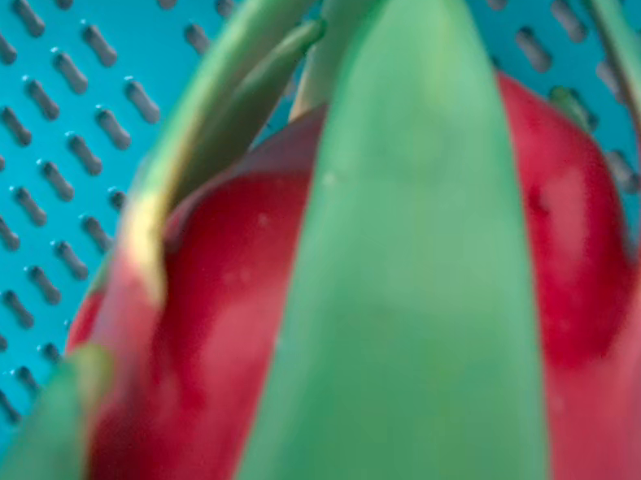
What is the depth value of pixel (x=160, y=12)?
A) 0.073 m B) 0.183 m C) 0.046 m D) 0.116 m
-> D)
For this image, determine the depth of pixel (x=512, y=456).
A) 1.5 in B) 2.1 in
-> B)
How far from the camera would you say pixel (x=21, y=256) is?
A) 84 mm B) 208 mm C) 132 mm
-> C)
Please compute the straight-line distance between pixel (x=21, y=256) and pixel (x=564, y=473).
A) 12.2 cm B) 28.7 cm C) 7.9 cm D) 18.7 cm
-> A)
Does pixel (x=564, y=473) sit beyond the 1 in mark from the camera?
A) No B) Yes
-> B)
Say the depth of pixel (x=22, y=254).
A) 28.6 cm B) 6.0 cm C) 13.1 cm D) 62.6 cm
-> C)
